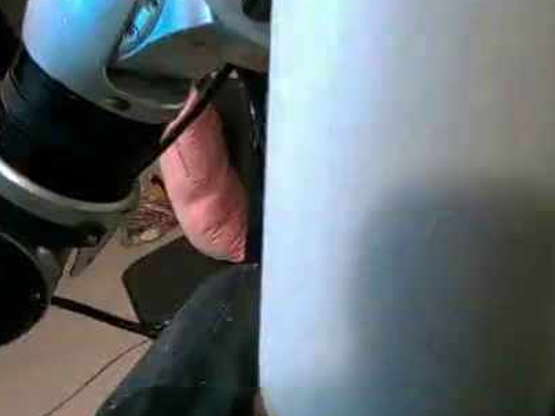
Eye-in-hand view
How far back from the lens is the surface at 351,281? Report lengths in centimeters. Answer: 6.1 cm.
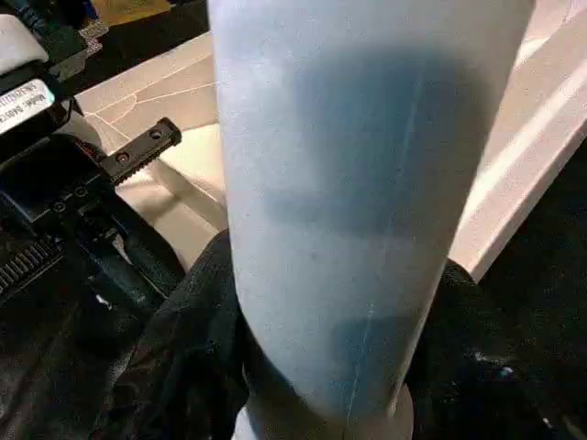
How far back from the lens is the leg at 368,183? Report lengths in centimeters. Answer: 4.8 cm.
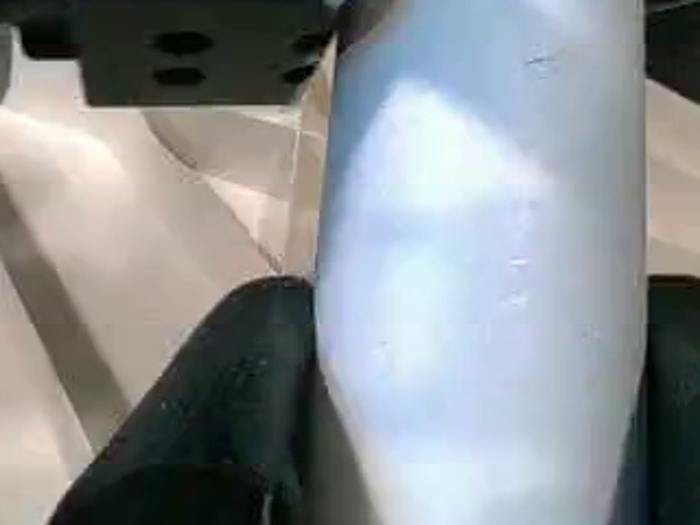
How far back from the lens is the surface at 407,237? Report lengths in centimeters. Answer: 9.1 cm.
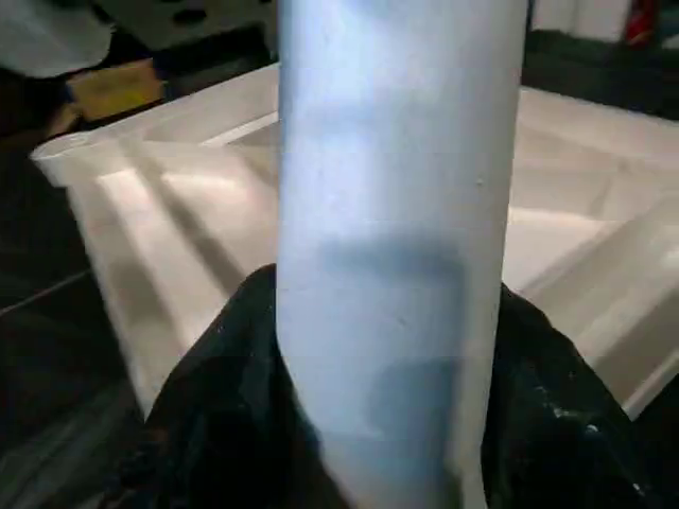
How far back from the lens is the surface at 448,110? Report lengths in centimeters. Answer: 6.2 cm.
